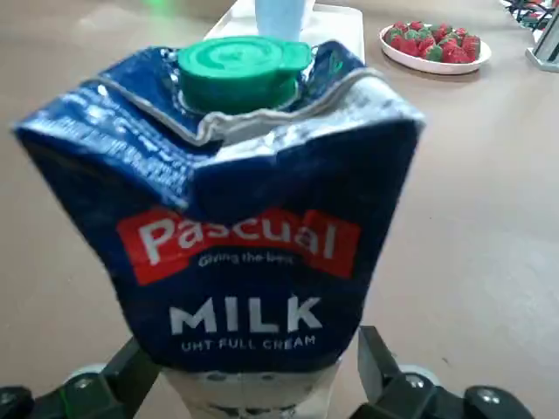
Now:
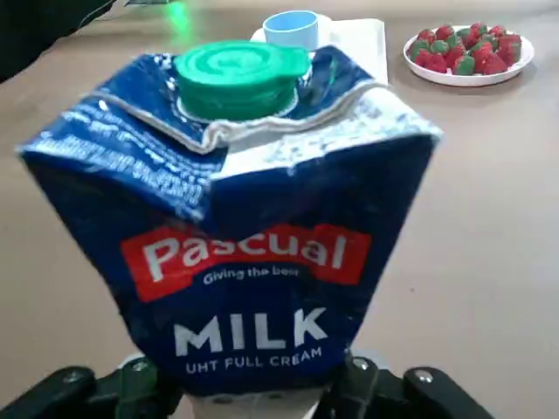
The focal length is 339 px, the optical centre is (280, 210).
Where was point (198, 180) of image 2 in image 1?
moved
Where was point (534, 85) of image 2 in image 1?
[491, 79]
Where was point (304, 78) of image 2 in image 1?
moved
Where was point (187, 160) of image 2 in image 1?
moved
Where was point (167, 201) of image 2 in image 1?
moved
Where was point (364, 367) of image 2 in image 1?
on the gripper
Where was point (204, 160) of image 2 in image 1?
moved
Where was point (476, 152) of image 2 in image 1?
[442, 124]
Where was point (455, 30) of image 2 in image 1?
[426, 26]
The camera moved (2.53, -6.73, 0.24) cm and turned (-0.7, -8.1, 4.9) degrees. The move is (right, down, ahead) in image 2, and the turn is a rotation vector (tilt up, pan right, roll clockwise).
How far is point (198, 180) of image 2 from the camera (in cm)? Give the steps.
Same point in image 1: it moved, so can't triangulate
Depth by eye ≈ 6.4 cm
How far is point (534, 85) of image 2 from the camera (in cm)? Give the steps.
Same point in image 1: (491, 79)
Lens distortion: small
Without the rotation = (491, 79) rotated by (0.7, 8.1, -4.9) degrees = (552, 38)
Parallax in y = 38 - 85 = -47 px
Pixels from centre = 38 - 210 = -172 px
Depth = (focal length * move down - pixels from centre * move ahead) / parallax = (339 * (-6.73) - (-172) * 0.24) / (-47) = (-2281.47 - (-41.28)) / (-47) = -2240.19 / (-47) = 47.7 cm
